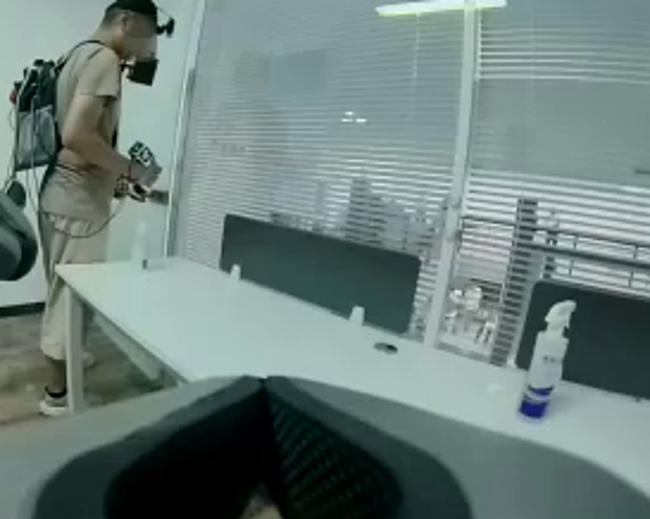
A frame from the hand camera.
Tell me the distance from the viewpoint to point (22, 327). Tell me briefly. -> Its depth is about 1.871 meters.
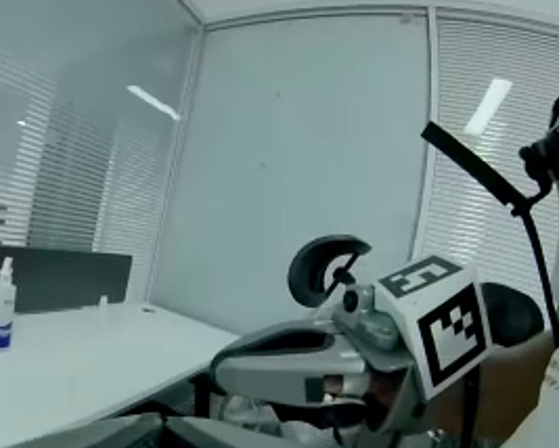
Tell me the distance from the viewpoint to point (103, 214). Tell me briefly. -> Its depth is about 1.184 meters.
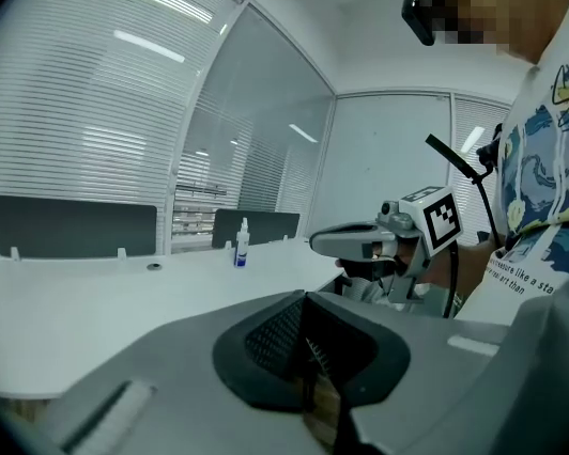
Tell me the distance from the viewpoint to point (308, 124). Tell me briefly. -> Its depth is about 1.256 meters.
